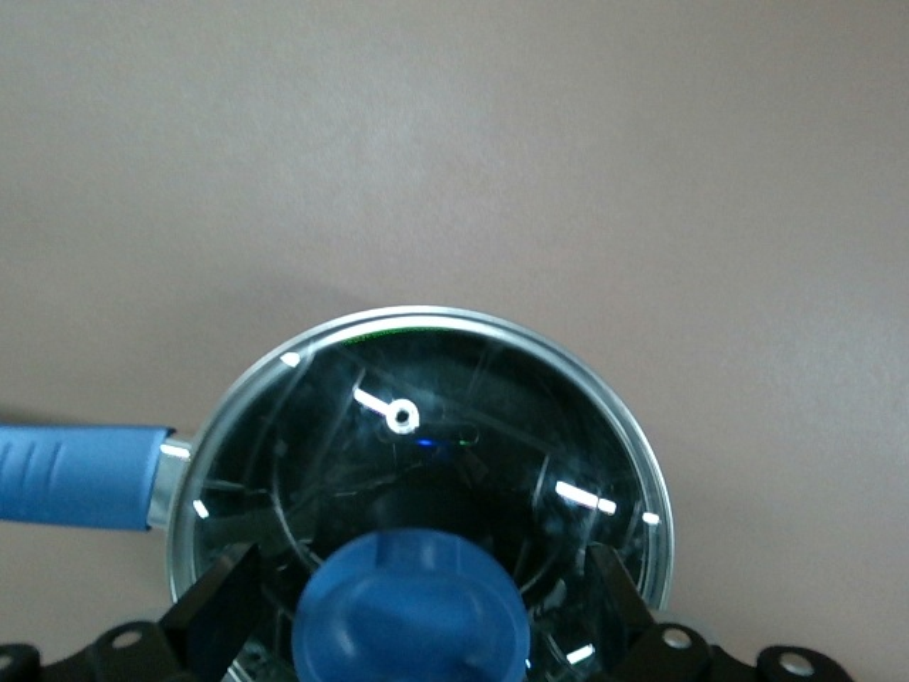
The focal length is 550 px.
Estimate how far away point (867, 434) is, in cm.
27.0
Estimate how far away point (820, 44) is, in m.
0.249
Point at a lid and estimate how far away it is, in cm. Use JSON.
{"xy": [446, 419], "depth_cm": 17.9}
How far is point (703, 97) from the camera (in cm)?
25.1
